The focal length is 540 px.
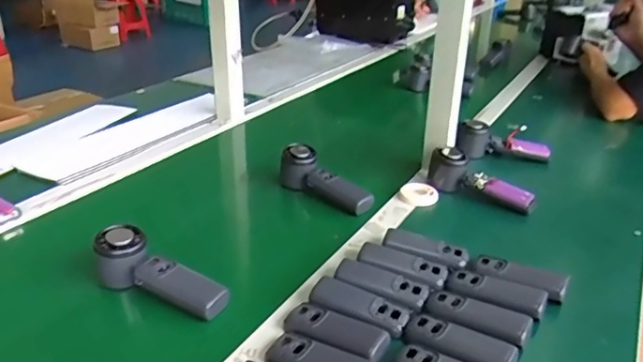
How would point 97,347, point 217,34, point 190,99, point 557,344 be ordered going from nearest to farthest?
point 557,344
point 97,347
point 217,34
point 190,99

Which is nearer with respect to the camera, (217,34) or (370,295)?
(370,295)

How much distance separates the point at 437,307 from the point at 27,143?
0.801 m

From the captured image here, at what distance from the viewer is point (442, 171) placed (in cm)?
81.1

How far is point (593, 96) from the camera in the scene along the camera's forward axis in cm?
129.0

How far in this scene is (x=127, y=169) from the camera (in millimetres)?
888

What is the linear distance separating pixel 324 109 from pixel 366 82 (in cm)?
15.4

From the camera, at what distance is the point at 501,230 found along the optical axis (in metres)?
0.805

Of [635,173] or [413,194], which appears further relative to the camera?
[635,173]

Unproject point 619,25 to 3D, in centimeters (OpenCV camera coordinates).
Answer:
(75.1, -39.1, 135.7)

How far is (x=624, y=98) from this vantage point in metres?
1.104

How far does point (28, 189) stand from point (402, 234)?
1.885 ft

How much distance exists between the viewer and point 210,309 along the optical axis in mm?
553

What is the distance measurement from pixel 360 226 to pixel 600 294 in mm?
314

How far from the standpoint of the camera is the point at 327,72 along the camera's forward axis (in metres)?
1.553

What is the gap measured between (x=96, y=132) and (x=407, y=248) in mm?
680

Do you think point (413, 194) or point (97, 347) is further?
point (97, 347)

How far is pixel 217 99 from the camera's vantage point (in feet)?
3.528

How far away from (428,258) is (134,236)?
0.341 m

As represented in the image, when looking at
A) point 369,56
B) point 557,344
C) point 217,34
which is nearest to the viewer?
point 557,344

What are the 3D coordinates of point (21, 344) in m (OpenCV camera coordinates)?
(-0.473, 0.257, 0.847)

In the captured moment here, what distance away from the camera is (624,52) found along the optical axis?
144.9 centimetres

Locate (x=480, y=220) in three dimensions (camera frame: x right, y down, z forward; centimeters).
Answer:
(24.1, 6.0, 81.4)
